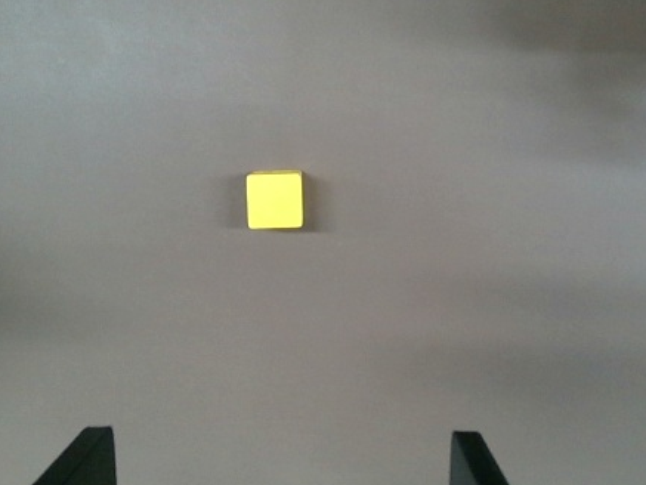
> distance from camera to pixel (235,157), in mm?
around 562 millimetres
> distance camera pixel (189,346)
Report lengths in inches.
around 23.6 inches
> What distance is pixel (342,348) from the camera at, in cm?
around 59.5 centimetres
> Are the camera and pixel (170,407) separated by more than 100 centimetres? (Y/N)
N
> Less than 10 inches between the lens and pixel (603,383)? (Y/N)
N
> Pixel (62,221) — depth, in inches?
around 22.8 inches
